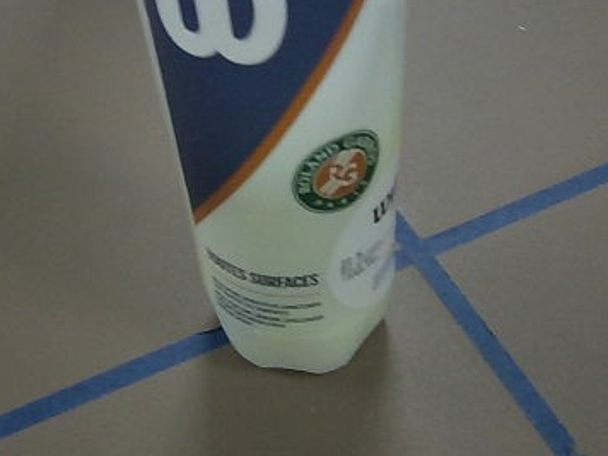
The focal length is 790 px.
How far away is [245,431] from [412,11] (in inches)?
10.94

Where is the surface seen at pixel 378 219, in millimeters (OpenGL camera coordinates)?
(25, 3, -268)

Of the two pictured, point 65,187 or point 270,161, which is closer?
point 270,161

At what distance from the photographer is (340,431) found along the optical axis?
0.31 meters

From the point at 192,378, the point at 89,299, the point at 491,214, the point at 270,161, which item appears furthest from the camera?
the point at 491,214

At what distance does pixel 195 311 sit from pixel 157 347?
0.02 m

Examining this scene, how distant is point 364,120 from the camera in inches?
8.88

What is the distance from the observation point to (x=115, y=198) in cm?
38.5

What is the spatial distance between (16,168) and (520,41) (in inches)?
11.17

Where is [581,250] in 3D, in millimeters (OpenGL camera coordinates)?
(121, -9, -356)

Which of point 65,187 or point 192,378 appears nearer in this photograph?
point 192,378

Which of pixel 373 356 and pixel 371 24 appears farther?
pixel 373 356

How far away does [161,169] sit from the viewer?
0.40m

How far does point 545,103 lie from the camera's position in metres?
0.42

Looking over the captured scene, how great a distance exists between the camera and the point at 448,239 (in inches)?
14.24

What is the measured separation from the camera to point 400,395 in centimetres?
31.4

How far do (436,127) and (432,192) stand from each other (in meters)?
0.04

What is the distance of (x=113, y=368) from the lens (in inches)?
12.82

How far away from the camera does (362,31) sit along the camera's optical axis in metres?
0.20

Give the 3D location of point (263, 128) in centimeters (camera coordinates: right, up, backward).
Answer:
(-1.1, 2.7, -21.6)

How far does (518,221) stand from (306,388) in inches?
5.00

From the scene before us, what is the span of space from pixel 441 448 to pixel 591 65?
0.24m

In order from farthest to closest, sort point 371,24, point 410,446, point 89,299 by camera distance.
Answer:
point 89,299 → point 410,446 → point 371,24
